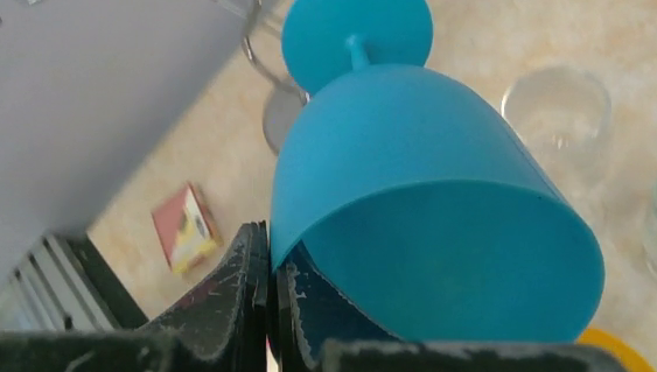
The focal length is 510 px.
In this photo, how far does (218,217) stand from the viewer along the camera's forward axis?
601 millimetres

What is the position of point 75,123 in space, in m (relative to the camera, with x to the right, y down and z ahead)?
(-0.343, -0.085, 0.653)

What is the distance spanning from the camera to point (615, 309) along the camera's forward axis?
0.412 metres

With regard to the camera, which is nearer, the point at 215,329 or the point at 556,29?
the point at 215,329

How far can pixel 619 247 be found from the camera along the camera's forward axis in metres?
0.429

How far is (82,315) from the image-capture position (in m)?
0.617

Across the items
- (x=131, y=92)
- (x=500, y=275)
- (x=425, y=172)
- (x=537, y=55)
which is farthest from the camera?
(x=131, y=92)

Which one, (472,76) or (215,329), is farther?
(472,76)

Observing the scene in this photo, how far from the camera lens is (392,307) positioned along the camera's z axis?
0.155 meters

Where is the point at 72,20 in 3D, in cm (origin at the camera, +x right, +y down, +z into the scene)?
(-31.5, -20.4, 58.7)

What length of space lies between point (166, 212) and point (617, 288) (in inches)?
18.46

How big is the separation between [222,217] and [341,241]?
1.502 ft

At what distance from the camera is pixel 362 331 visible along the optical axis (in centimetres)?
7.7

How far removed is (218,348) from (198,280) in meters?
0.535

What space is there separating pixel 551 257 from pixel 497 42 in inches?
18.51

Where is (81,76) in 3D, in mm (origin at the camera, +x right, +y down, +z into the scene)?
(-324, -143, 628)

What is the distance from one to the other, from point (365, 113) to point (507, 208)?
0.166 ft

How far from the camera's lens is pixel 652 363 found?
1.279 feet

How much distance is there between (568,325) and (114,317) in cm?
58.9

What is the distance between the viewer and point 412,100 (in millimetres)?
131

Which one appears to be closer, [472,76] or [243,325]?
[243,325]

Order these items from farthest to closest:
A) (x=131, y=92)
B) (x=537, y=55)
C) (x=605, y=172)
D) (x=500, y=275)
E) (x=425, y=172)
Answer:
(x=131, y=92) > (x=537, y=55) > (x=605, y=172) > (x=500, y=275) > (x=425, y=172)

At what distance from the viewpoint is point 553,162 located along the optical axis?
330 mm
